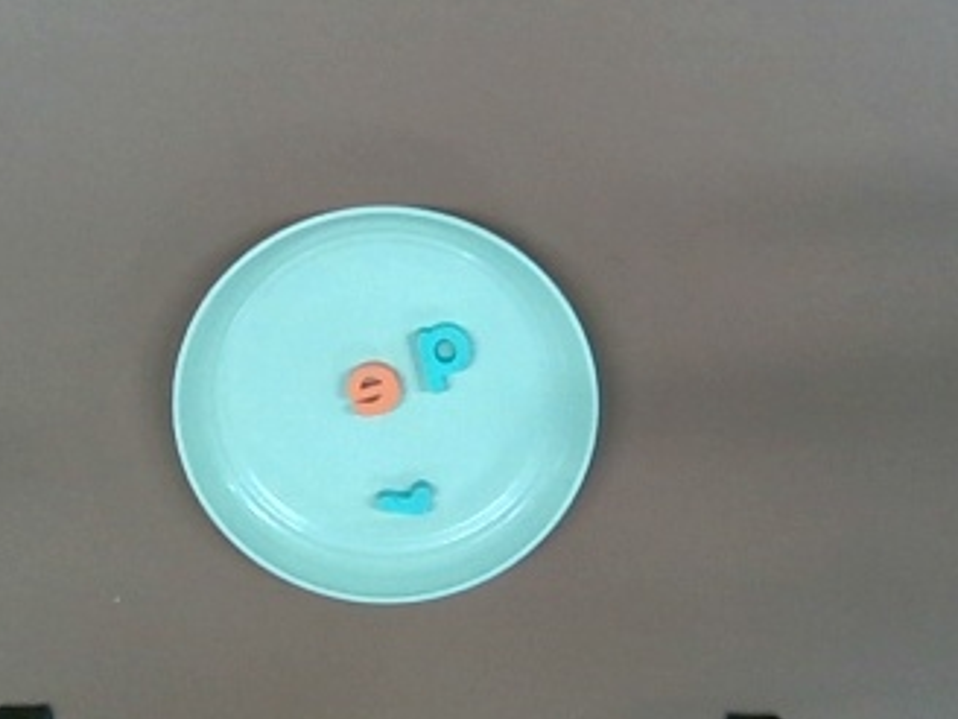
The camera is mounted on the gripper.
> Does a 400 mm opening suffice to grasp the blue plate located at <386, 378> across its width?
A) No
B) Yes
B
